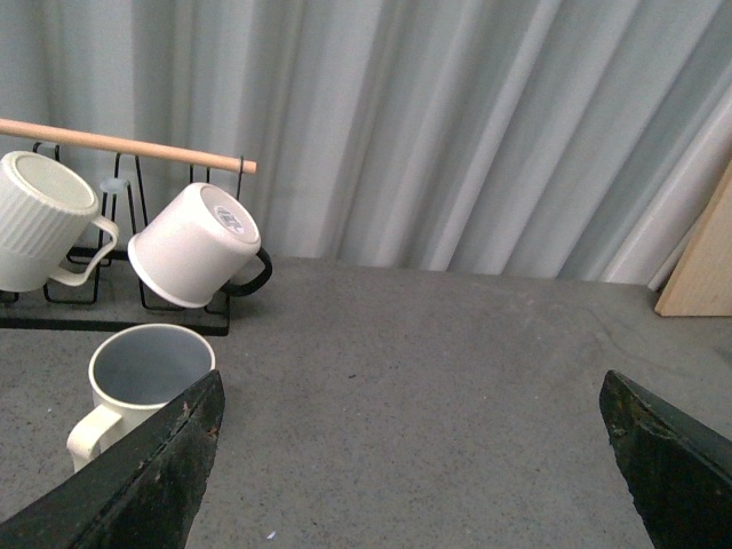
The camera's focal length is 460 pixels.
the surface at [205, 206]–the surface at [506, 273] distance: 23.2 inches.
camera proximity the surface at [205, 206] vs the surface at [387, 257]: The surface at [205, 206].
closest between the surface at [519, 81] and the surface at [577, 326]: The surface at [519, 81].
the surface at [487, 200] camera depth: 29.0 inches.
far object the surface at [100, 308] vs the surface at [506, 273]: The surface at [506, 273].
